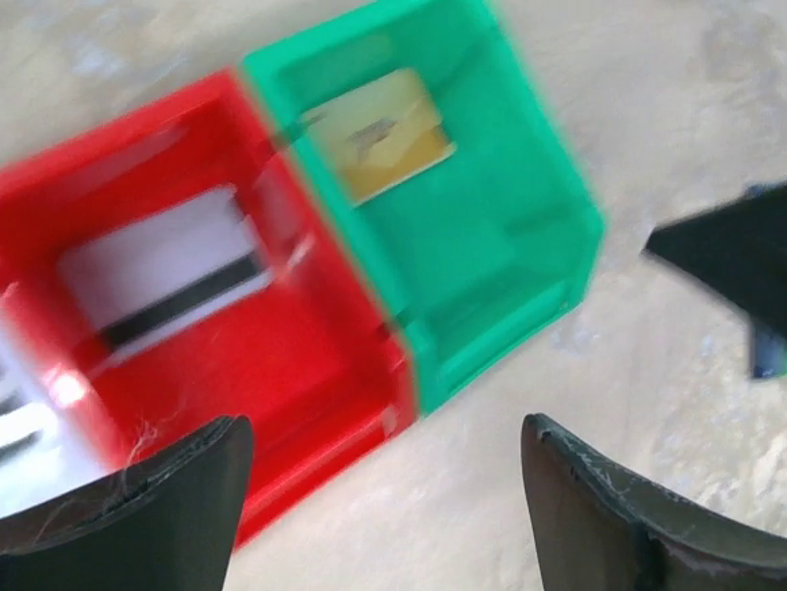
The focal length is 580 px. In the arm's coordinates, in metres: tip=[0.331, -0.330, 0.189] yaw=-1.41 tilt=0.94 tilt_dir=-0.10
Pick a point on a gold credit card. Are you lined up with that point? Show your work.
Gold credit card: at (375, 127)
Where the gripper would land if lowered straight down: (289, 396)
Error right in the picture ≈ 0.044 m
Error up in the picture ≈ 0.151 m
Picture right, in the arm's axes = (cos(yaw), sin(yaw)) = (cos(-1.41), sin(-1.41)) = (0.160, -0.987)
Picture up, in the arm's axes = (-sin(yaw), cos(yaw)) = (0.987, 0.160)
Move = error right × picture right + error up × picture up = 0.044 × (0.160, -0.987) + 0.151 × (0.987, 0.160) = (0.156, -0.019) m
Goal = tip + move = (0.331, -0.330) + (0.156, -0.019) = (0.487, -0.349) m
Length of the move = √(0.156² + (-0.019)²) = 0.157 m
Lined up (within 0.02 m)? 0.157 ≥ 0.02, so no
